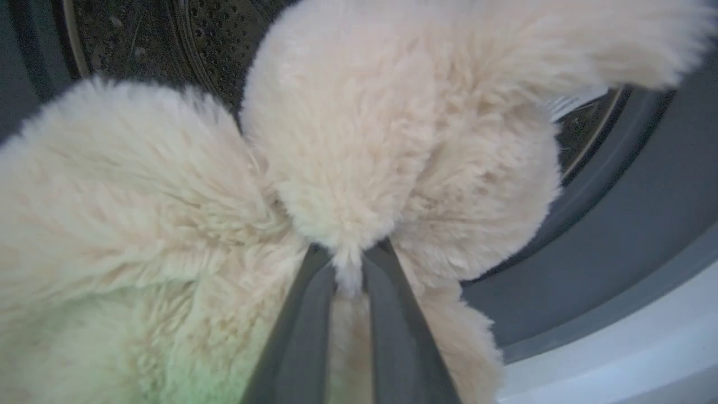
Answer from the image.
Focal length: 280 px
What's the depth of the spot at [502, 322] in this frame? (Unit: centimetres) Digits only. 17.0
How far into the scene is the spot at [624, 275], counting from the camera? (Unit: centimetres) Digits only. 13.5
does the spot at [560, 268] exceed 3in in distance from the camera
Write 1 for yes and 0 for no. 1
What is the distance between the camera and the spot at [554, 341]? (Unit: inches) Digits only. 5.9
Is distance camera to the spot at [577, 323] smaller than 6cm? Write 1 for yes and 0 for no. 0
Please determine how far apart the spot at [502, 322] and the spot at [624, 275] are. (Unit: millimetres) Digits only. 70
